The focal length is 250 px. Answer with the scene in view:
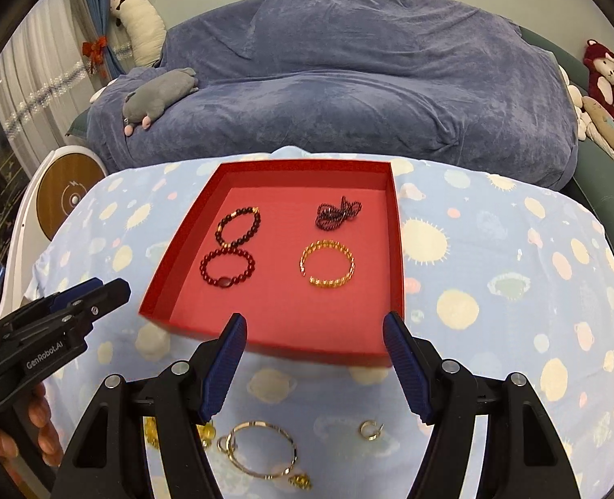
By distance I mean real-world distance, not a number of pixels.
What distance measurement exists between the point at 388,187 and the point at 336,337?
196 mm

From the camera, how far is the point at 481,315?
207 millimetres

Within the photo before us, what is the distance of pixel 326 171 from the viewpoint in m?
0.324

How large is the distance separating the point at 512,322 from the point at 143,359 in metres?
0.404

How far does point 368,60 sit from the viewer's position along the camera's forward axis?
0.829m

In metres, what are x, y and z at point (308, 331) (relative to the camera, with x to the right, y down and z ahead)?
(0.001, 0.076, 0.225)

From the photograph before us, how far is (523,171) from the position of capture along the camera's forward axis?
0.631 m

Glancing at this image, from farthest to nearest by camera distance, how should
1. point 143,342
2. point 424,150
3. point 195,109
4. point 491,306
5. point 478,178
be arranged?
point 195,109 → point 424,150 → point 478,178 → point 143,342 → point 491,306

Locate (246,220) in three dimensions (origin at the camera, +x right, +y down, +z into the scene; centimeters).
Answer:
(-8.0, -3.8, 32.6)

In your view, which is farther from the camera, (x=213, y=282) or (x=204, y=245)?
(x=204, y=245)

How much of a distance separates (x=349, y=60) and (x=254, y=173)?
90.2 centimetres

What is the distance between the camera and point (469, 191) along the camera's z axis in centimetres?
31.9

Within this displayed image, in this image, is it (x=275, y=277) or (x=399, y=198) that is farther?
(x=399, y=198)

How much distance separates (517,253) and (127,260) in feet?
1.805

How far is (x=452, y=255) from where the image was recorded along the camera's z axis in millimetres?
256

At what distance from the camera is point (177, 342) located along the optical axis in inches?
9.01

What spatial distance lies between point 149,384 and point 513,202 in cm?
46.7

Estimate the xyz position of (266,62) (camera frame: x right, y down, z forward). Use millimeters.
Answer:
(-200, -892, 949)

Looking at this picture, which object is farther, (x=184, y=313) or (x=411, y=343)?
(x=184, y=313)

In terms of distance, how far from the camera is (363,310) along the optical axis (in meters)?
0.231

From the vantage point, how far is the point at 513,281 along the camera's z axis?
0.726ft

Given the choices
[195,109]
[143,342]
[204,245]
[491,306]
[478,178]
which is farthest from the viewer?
[195,109]

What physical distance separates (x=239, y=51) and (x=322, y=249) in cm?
128.6
